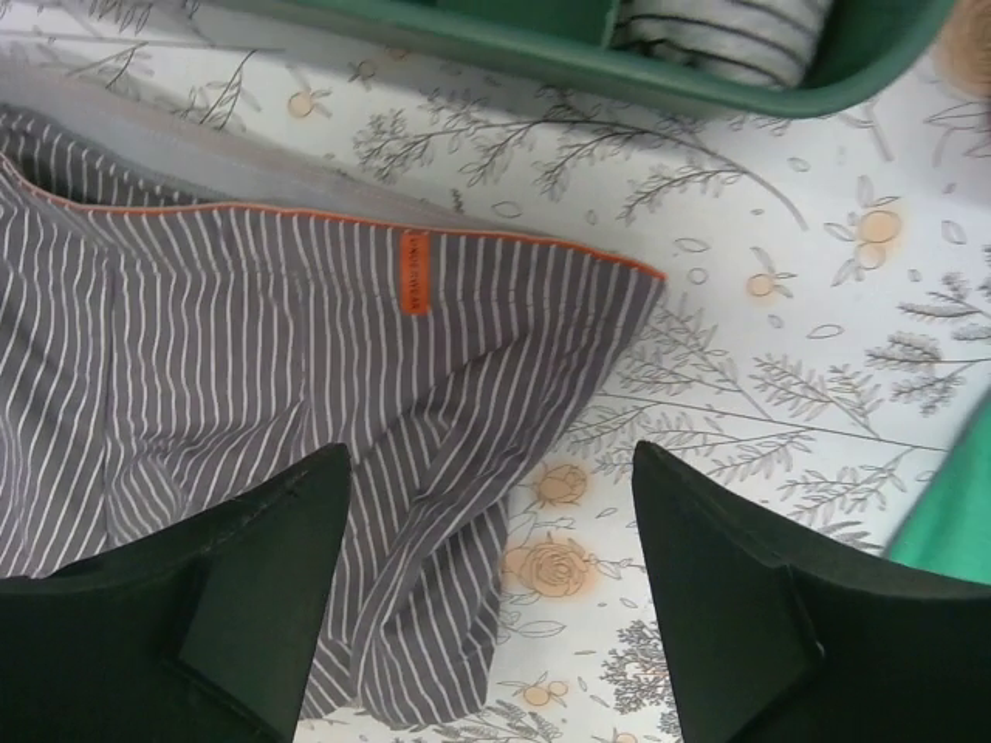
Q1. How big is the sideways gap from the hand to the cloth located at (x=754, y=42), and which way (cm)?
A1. Right by 6.1 centimeters.

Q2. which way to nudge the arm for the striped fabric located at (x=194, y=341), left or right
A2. Left.

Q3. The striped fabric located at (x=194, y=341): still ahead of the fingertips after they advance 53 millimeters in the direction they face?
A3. Yes.

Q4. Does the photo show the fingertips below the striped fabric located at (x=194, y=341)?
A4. Yes.

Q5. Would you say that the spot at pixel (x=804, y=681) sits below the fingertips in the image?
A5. Yes.

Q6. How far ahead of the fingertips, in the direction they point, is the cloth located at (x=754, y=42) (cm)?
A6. Approximately 6.7 centimeters.

